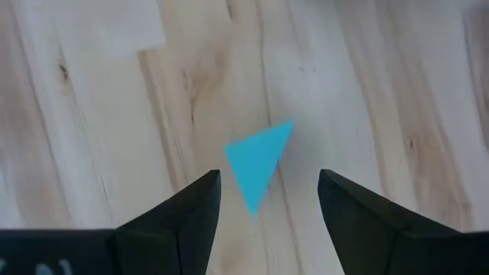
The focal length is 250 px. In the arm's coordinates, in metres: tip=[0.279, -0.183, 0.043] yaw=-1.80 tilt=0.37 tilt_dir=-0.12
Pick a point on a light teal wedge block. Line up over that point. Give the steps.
Light teal wedge block: at (258, 163)
Going straight down, the gripper lands at: (268, 167)
Error right in the picture ≈ -0.007 m
Error up in the picture ≈ 0.003 m
Picture right, in the arm's axes = (cos(yaw), sin(yaw)) = (cos(-1.80), sin(-1.80)) = (-0.227, -0.974)
Picture up, in the arm's axes = (-sin(yaw), cos(yaw)) = (0.974, -0.227)
Move = error right * picture right + error up * picture up = -0.007 * (-0.227, -0.974) + 0.003 * (0.974, -0.227) = (0.005, 0.006) m
New position = tip + move = (0.279, -0.183) + (0.005, 0.006) = (0.284, -0.177) m
Length of the move = sqrt(0.005^2 + 0.006^2) = 0.008 m
Lined up to begin with (within 0.02 m)? 0.008 < 0.02, so yes
